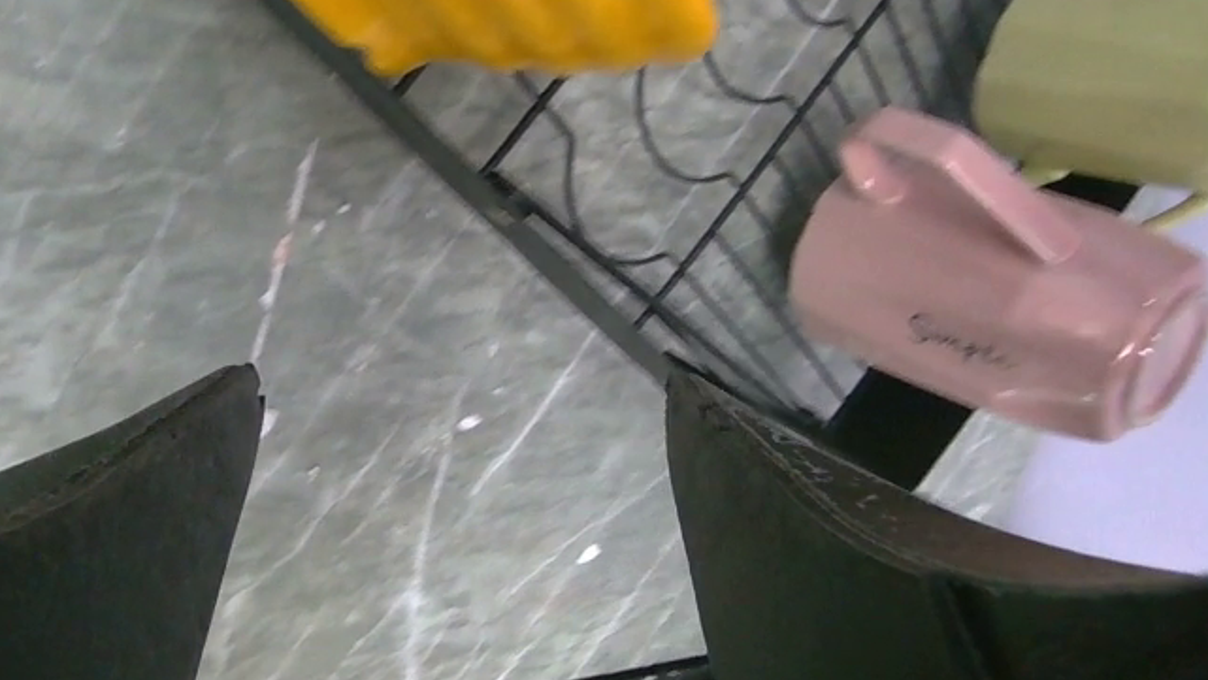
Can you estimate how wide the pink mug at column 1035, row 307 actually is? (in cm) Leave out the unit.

7.6

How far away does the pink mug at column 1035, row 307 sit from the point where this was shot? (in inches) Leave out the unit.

9.9

